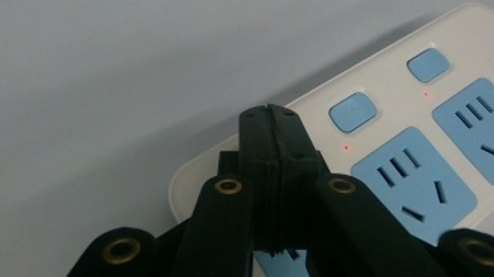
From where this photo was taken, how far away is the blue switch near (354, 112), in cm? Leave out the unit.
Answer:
12.2
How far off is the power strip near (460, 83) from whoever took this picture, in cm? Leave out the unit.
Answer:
13.1
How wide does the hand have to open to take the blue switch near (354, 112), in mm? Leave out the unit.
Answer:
11
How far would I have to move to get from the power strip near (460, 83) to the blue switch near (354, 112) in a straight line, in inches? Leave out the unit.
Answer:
1.9
